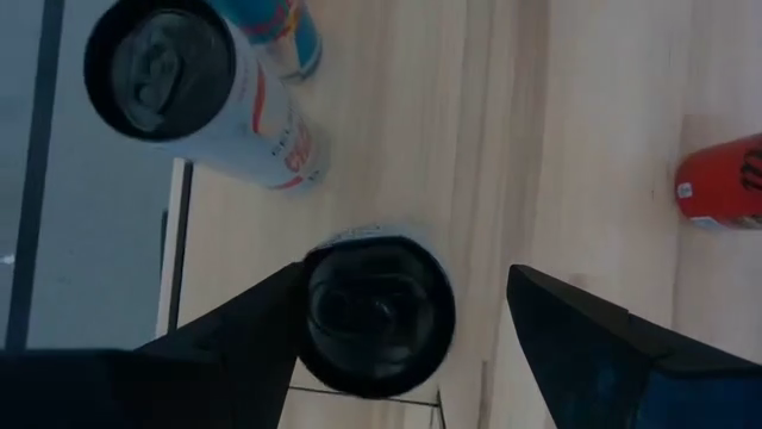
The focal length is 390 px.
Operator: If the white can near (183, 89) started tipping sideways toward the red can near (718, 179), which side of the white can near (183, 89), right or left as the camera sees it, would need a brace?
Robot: Right
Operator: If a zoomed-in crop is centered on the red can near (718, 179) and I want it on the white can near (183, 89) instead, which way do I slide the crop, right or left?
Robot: Left
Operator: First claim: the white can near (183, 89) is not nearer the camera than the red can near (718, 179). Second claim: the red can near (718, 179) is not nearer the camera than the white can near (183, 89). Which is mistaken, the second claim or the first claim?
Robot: The first claim
